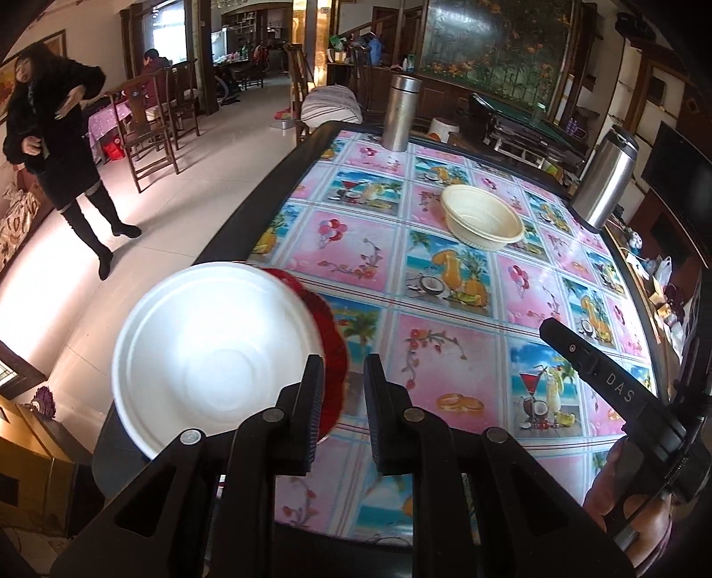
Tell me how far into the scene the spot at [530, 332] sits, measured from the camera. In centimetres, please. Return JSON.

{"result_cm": 29.9}

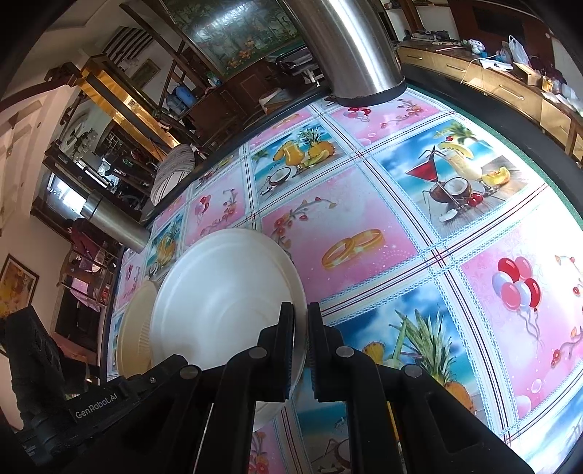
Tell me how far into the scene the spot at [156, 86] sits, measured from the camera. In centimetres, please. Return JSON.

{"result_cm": 240.8}

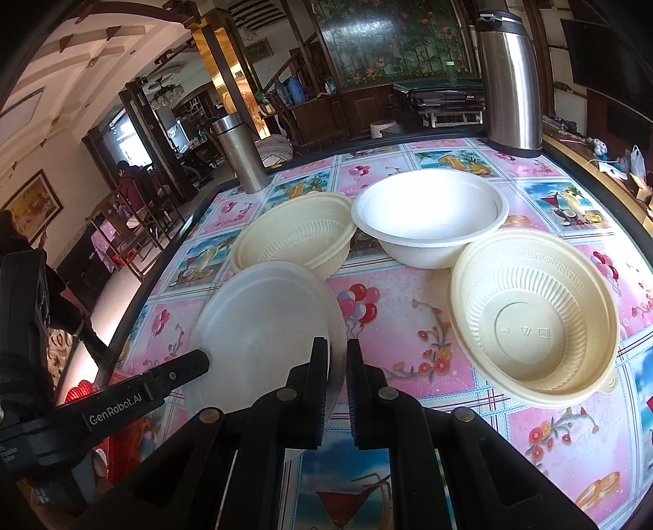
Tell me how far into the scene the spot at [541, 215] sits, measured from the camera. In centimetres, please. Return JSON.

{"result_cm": 23.2}

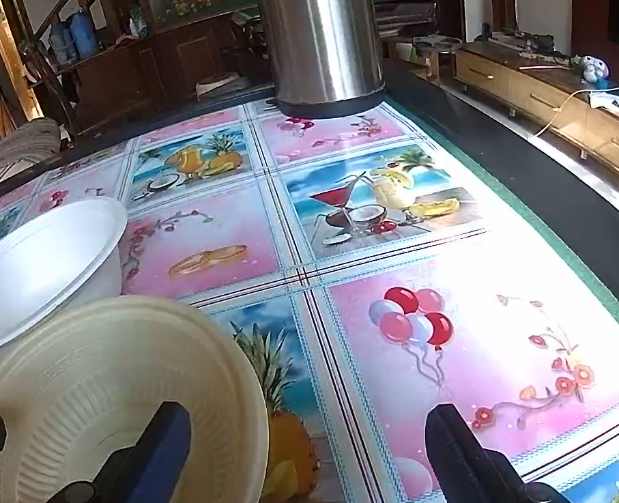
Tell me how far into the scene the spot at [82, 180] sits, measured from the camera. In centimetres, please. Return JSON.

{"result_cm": 45.0}

